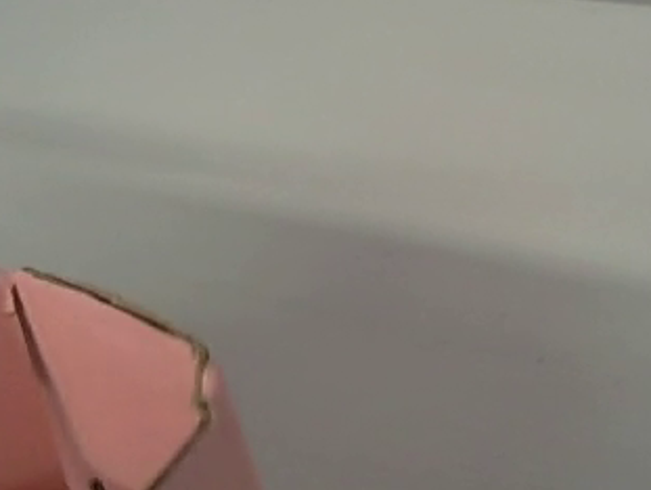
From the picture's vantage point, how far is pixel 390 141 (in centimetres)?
45.8

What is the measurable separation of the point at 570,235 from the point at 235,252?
0.555ft

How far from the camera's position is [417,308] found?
1.255 feet

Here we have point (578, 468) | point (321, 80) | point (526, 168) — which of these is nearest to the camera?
point (578, 468)

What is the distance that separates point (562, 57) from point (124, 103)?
27.1 centimetres

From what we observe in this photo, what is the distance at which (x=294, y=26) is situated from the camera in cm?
54.5

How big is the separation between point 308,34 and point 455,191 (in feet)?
0.570

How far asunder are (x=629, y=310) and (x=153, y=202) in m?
0.259

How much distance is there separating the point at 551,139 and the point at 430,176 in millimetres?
70

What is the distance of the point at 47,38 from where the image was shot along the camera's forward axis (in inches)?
23.16

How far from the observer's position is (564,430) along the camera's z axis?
330mm

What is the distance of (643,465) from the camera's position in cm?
31.3

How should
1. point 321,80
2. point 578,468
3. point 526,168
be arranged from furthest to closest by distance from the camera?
point 321,80
point 526,168
point 578,468

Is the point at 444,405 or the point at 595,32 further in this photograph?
the point at 595,32

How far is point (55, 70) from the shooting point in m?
0.562

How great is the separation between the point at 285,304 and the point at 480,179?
0.122 m

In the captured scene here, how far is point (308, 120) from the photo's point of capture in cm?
48.2

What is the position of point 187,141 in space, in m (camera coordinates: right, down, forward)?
(-0.080, -0.061, 0.490)

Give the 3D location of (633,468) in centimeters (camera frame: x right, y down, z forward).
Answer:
(12.2, 8.9, 31.4)

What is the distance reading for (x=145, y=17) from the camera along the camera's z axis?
582 mm

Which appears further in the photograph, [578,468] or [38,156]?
[38,156]

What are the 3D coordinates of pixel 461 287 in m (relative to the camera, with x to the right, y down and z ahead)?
(0.065, 0.020, 0.385)

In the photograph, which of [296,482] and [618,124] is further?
[618,124]
